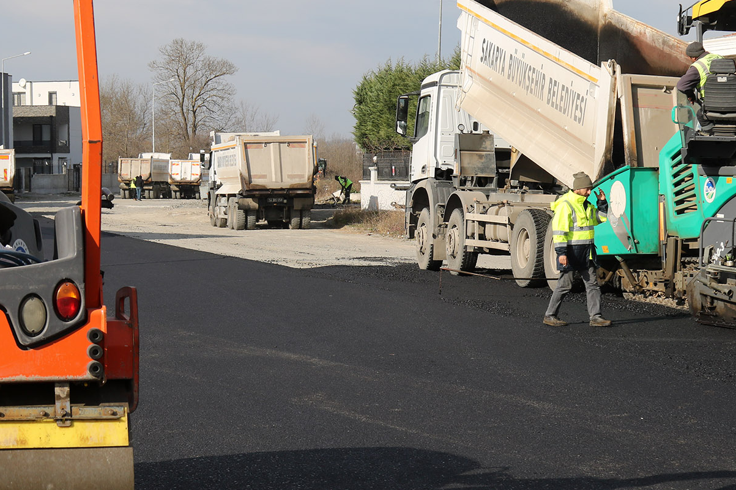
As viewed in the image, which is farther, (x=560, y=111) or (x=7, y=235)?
(x=560, y=111)

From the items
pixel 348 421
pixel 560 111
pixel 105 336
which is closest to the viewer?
pixel 105 336

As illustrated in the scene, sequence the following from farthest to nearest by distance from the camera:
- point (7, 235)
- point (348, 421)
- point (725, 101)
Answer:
point (725, 101), point (348, 421), point (7, 235)

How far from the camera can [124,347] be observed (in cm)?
379

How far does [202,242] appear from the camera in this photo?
25521 millimetres

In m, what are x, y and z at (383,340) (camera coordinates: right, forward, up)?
(0.13, 10.08, -0.81)

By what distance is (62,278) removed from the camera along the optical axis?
373cm

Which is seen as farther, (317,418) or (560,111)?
(560,111)

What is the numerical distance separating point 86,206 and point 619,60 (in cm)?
1151

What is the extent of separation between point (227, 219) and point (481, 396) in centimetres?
2616

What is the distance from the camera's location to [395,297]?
13.4m

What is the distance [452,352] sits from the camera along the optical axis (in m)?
9.43

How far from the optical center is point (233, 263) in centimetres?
1827

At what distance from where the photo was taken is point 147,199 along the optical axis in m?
63.8

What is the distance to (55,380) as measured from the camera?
370 centimetres

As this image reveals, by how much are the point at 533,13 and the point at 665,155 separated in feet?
13.3

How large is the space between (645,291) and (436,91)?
658cm

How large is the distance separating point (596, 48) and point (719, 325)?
5.22 metres

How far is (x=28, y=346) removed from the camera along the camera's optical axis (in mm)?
3668

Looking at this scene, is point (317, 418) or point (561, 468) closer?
point (561, 468)

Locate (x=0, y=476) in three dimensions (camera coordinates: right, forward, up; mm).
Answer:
(-1153, 3695, -728)

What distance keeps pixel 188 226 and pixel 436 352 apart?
2596 centimetres

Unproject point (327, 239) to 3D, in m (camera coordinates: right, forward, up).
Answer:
(-0.93, 27.39, 0.13)
